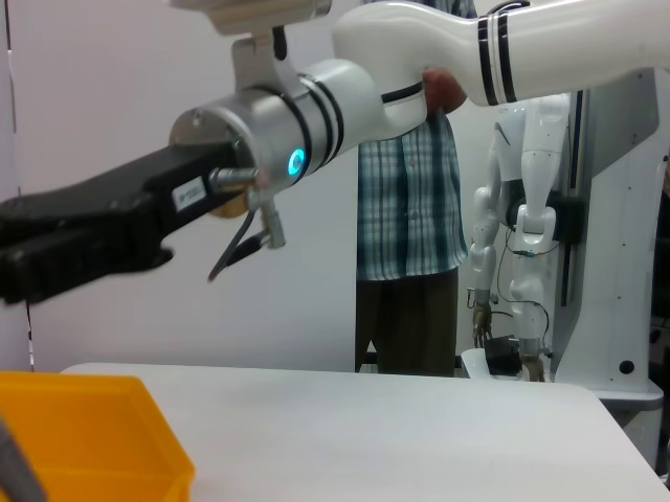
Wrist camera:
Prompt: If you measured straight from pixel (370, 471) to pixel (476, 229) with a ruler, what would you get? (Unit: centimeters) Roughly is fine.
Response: Straight line: 182 cm.

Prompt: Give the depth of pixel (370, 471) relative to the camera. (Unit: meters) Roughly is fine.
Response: About 0.52 m from the camera.

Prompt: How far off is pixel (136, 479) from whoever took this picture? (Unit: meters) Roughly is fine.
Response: I'd say 0.40 m.

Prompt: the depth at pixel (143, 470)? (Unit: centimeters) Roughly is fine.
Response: It's roughly 40 cm from the lens.

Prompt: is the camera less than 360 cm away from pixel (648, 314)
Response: yes

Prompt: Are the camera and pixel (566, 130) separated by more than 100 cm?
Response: yes

